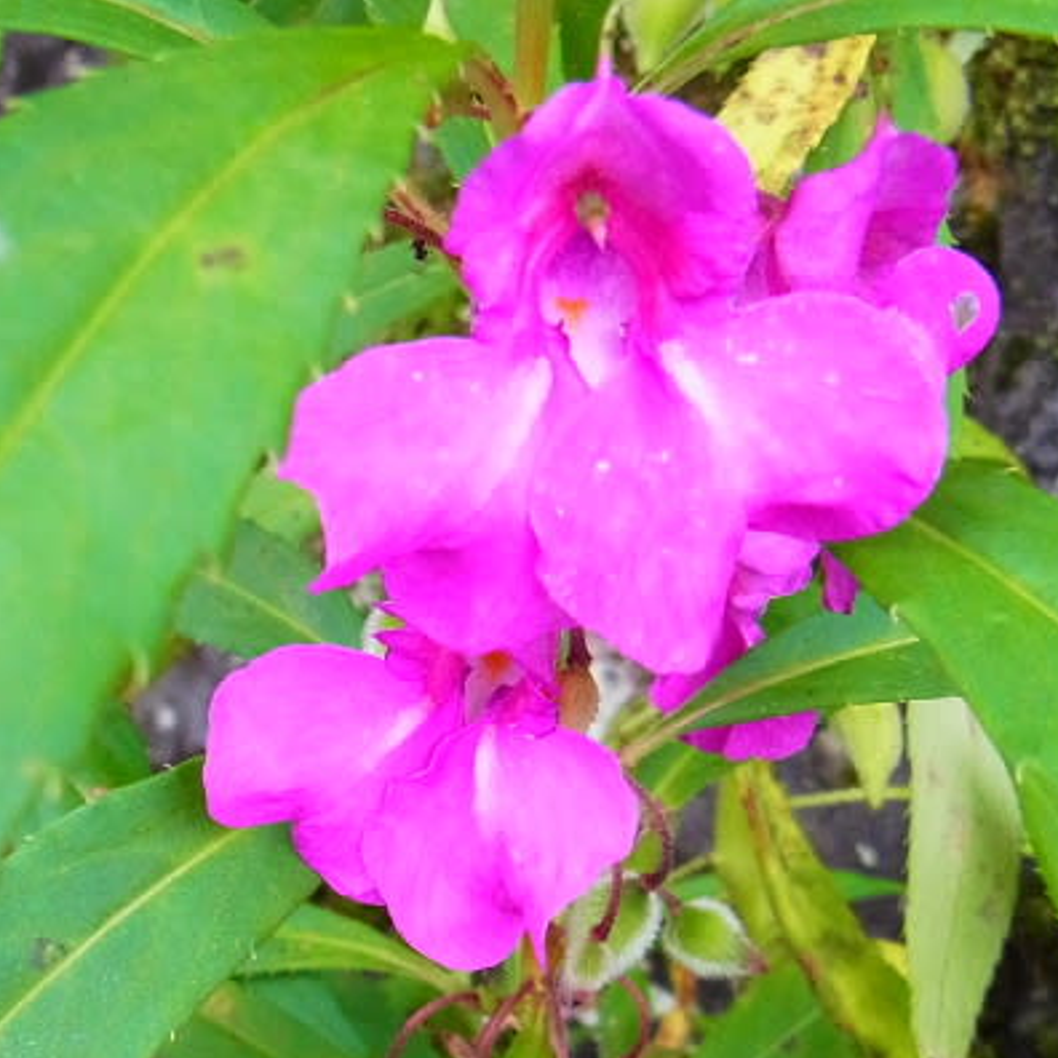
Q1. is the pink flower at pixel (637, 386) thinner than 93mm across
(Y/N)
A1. Y.

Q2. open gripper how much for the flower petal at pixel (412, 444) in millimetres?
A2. 16

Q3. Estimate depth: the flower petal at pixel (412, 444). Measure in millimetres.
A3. 158

